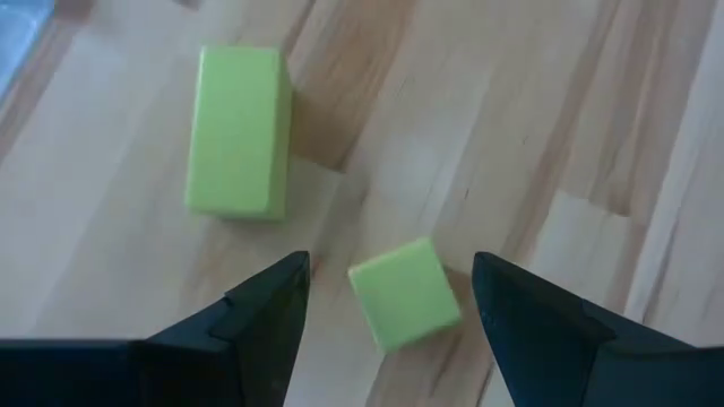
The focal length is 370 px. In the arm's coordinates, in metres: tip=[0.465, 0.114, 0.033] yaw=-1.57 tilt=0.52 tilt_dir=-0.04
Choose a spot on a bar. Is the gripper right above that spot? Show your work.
Bar: pixel (236, 130)
Where the gripper would land: (395, 271)
Error right in the picture: about -0.054 m
Error up in the picture: about 0.048 m
Picture right, in the arm's axes = (cos(yaw), sin(yaw)) = (cos(-1.57), sin(-1.57)) = (0.001, -1.000)
Picture up, in the arm's axes = (-sin(yaw), cos(yaw)) = (1.000, 0.001)
Move = error right * picture right + error up * picture up = -0.054 * (0.001, -1.000) + 0.048 * (1.000, 0.001) = (0.048, 0.054) m
Goal = tip + move = (0.465, 0.114) + (0.048, 0.054) = (0.513, 0.168) m
Distance to move = sqrt(0.048^2 + 0.054^2) = 0.072 m
Lined up (within 0.02 m)? 0.072 >= 0.02, so no
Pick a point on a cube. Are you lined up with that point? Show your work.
Cube: pixel (403, 293)
Where the gripper would land: (395, 271)
Error right in the picture: about 0.002 m
Error up in the picture: about -0.007 m
Picture right, in the arm's axes = (cos(yaw), sin(yaw)) = (cos(-1.57), sin(-1.57)) = (0.001, -1.000)
Picture up, in the arm's axes = (-sin(yaw), cos(yaw)) = (1.000, 0.001)
Move = error right * picture right + error up * picture up = 0.002 * (0.001, -1.000) + (-0.007) * (1.000, 0.001) = (-0.007, -0.002) m
Goal = tip + move = (0.465, 0.114) + (-0.007, -0.002) = (0.458, 0.112) m
Distance to move = sqrt((-0.007)^2 + (-0.002)^2) = 0.007 m
Lined up (within 0.02 m)? 0.007 < 0.02, so yes
